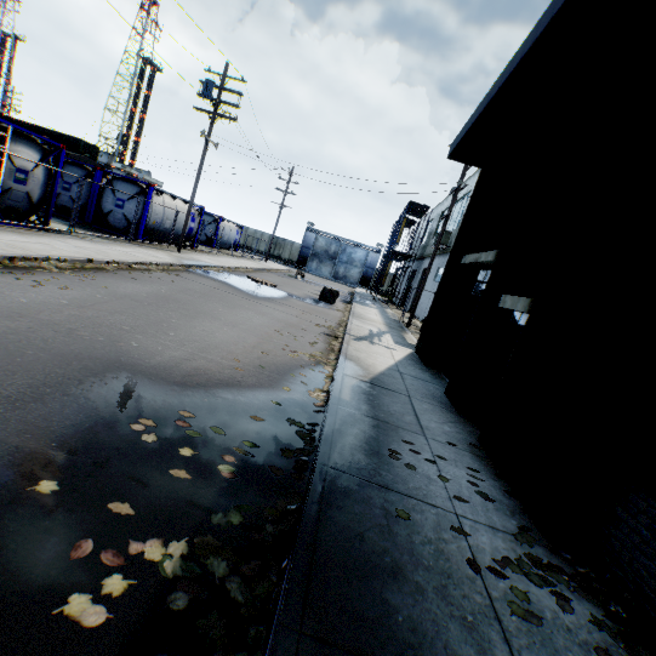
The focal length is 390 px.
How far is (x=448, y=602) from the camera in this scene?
2.76m

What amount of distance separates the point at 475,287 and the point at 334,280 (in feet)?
149

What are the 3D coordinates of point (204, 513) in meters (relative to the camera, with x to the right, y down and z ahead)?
(-0.97, 1.46, 3.04)

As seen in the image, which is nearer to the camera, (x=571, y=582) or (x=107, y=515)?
(x=107, y=515)

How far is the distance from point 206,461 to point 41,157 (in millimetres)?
13809

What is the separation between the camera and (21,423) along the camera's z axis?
3307 mm

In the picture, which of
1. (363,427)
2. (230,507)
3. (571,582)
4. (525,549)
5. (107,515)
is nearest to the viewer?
(107,515)

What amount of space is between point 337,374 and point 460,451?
2.64 metres

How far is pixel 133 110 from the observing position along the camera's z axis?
65079mm

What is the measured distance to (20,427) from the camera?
10.7ft

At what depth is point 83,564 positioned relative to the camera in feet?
7.53

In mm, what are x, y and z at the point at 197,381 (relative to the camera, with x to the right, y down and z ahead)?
(-1866, 755, 5454)

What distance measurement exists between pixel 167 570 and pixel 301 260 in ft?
185

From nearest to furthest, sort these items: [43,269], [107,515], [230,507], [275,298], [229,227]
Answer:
[107,515] < [230,507] < [43,269] < [275,298] < [229,227]

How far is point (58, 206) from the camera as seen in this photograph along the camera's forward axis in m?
19.9

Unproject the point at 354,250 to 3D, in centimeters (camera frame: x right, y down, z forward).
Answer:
(387, -1143, 5690)

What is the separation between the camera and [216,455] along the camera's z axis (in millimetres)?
3864

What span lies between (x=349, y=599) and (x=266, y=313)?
34.3 feet

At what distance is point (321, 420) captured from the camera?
5602 mm

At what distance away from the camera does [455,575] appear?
3.06 meters

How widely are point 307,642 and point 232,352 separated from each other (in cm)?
560

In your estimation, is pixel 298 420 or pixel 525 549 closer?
pixel 525 549

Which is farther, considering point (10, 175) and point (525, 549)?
point (10, 175)
